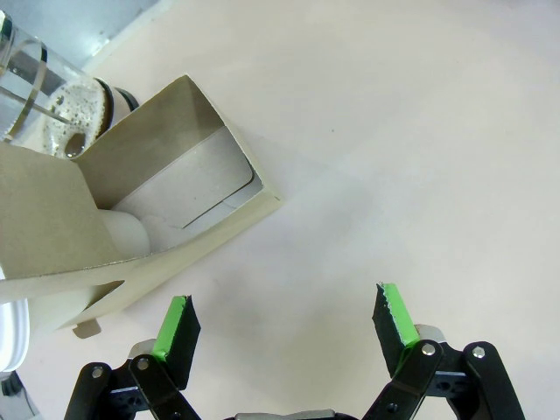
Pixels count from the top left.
Say the depth of point (253, 276). Give it in centimetres. Return JSON. Answer: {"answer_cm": 24.2}
Point (387, 217): less than 30 centimetres from camera? Return JSON. Answer: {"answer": true}
depth of point (401, 101)
Give it in centimetres. Return JSON. Answer: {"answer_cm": 23.6}
What's the camera depth reading for point (484, 119), in centimetres? Return JSON. Answer: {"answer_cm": 22.4}
Which is at a greater distance from the camera, point (188, 351) or point (552, 234)? Return JSON. Answer: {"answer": "point (552, 234)"}
Find the depth of point (318, 138). Give it in centimetres. Return JSON. Answer: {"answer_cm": 24.4}
